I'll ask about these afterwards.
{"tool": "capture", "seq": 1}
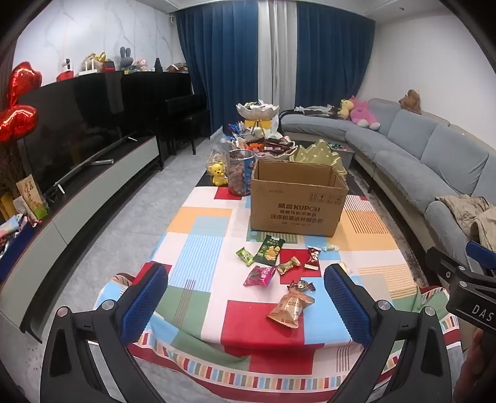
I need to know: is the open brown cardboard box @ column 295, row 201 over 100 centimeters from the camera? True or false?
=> False
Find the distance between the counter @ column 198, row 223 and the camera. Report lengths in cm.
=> 54.3
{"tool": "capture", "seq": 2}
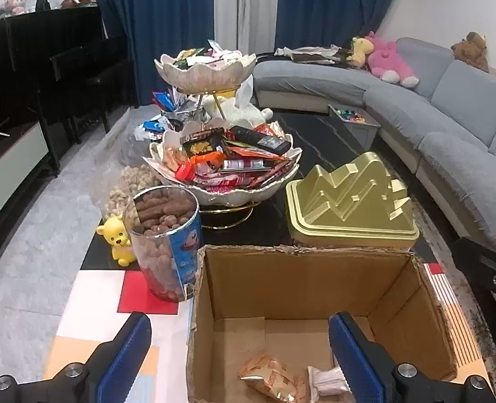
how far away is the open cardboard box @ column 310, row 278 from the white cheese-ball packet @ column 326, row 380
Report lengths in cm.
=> 12.2
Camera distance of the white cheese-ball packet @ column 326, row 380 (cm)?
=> 25.1
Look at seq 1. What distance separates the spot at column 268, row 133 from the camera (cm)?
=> 102.9
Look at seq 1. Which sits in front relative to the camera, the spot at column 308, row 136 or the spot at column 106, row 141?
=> spot at column 106, row 141
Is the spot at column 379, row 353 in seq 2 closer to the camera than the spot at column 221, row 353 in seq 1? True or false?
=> True
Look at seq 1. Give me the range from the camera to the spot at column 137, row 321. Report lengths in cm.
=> 6.6
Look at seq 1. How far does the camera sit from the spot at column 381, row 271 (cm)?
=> 37.5
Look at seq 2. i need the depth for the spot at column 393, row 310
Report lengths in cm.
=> 28.2
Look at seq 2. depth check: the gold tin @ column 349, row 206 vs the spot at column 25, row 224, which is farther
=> spot at column 25, row 224
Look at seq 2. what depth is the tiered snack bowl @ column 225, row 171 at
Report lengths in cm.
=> 44.1
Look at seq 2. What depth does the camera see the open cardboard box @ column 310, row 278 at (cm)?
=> 28.1
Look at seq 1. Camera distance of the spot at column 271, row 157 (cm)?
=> 67.0
